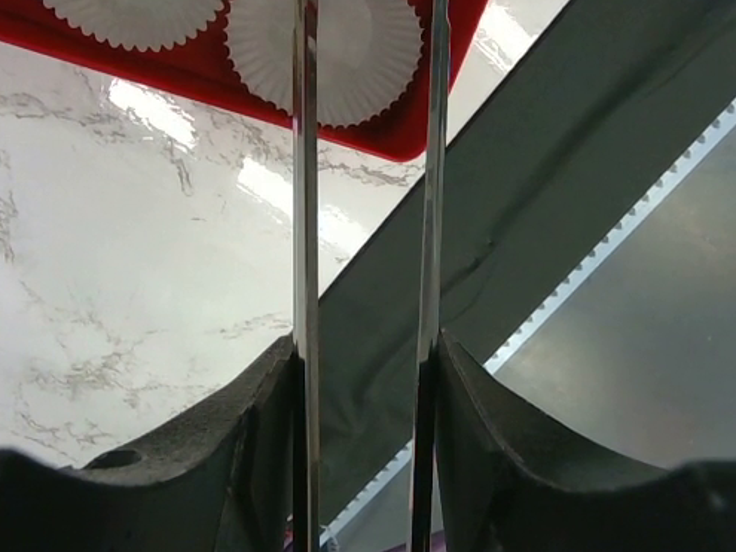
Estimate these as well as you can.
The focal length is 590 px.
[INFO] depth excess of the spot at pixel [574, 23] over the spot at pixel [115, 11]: 2.4 inches
